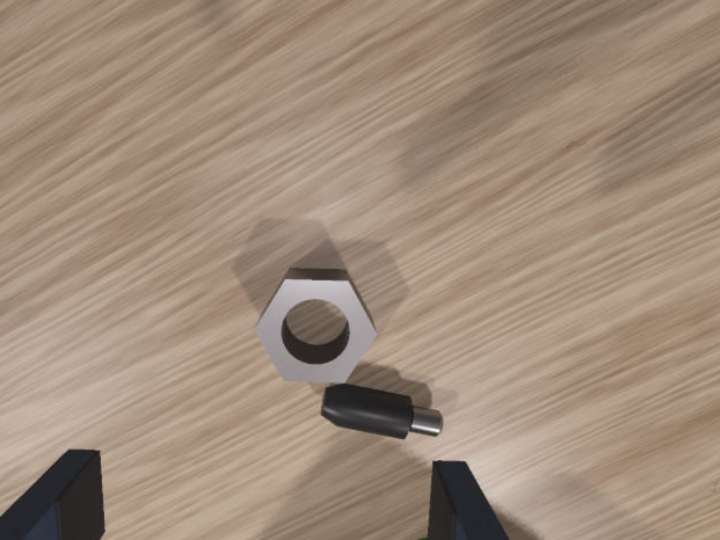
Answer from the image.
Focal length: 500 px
Q: Tell me the distance from the camera to the nut seen at x=315, y=356. Report lengths in metres. No need to be exact.
A: The depth of the nut seen at x=315, y=356 is 0.19 m.
Q: depth from camera for the plug seen at x=378, y=411
Report lengths in metres. No need to be exact.
A: The camera is separated from the plug seen at x=378, y=411 by 0.19 m.
Q: How far back from the lens is the spot at x=34, y=408? Report lengths in metres. No need to be exact.
A: The spot at x=34, y=408 sits 0.20 m from the camera.
Q: Along the viewing direction, how far away is the spot at x=510, y=133? Report lengths in metres. No need to be exact.
A: As far as I can tell, the spot at x=510, y=133 is 0.19 m from the camera.
Q: Tell me how far into the scene the spot at x=293, y=158 sits, measured from the camera. Report lengths in metres. No need to be exact.
A: From where the picture was taken, the spot at x=293, y=158 is about 0.18 m away.
Q: The plug seen at x=378, y=411 is how far from the nut seen at x=315, y=356? Report lengths in metres. No need to be exact.
A: distance from the nut seen at x=315, y=356 to the plug seen at x=378, y=411 is roughly 0.03 m
Q: Tell me the distance from the viewpoint to the spot at x=94, y=216. Report lengths in metres. No need to be exact.
A: The camera is separated from the spot at x=94, y=216 by 0.18 m.
